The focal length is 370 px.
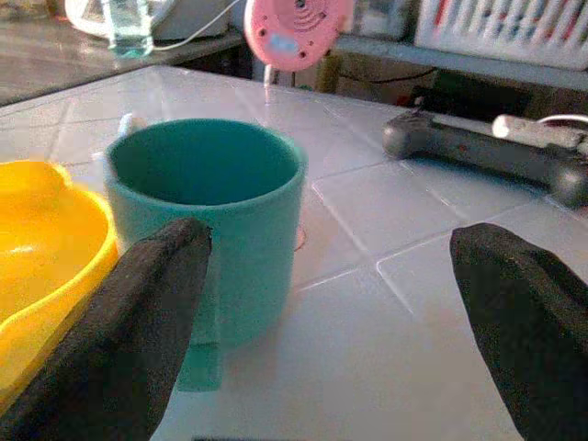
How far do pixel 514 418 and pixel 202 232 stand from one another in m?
0.08

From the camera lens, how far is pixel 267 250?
142 mm

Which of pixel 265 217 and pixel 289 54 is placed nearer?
pixel 265 217

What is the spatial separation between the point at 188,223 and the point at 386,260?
18.6cm

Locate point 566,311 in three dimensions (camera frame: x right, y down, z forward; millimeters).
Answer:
(47, 16, 62)

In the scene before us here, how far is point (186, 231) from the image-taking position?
88mm

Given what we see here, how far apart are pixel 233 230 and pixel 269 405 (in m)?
0.09

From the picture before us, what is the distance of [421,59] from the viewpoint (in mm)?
509

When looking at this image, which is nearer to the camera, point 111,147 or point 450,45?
point 111,147

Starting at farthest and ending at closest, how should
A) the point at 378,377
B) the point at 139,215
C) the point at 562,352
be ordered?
the point at 378,377
the point at 139,215
the point at 562,352

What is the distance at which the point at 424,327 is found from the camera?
206 mm

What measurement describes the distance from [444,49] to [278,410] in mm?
496

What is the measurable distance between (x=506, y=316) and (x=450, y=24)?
50.4 centimetres

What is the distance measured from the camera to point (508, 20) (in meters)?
0.45

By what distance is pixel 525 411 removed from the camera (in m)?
0.07

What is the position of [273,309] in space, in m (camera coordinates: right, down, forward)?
(-0.008, 0.043, 0.172)

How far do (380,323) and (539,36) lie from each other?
0.45 meters

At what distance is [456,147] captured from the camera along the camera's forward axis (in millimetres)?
360

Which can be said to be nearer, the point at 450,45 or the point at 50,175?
the point at 50,175

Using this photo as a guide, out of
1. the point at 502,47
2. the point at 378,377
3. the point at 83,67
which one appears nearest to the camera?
the point at 378,377

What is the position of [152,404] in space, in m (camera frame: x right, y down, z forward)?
(-0.025, 0.035, 0.068)

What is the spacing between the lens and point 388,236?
0.901 feet

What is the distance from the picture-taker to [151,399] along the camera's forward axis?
6.7cm
